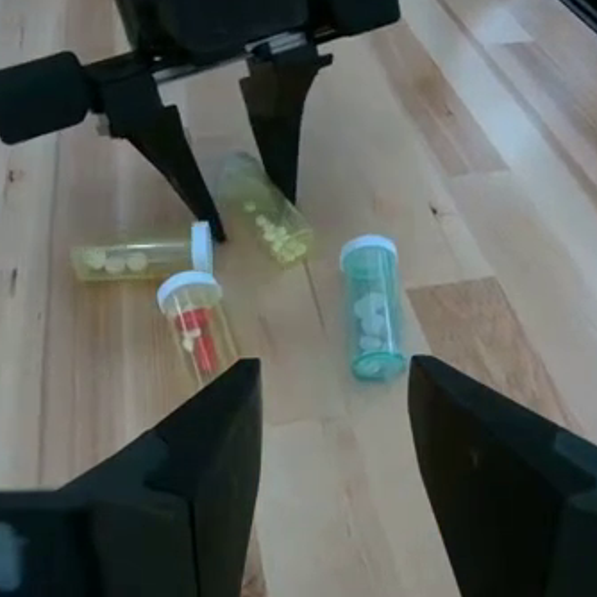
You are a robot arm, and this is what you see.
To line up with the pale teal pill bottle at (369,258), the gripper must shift right.
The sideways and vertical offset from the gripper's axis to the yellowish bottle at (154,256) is 74 mm to the left and 26 mm down.
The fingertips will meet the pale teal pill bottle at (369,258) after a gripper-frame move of 25 mm to the right, 22 mm down and 150 mm forward.
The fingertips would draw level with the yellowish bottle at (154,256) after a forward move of 164 mm.
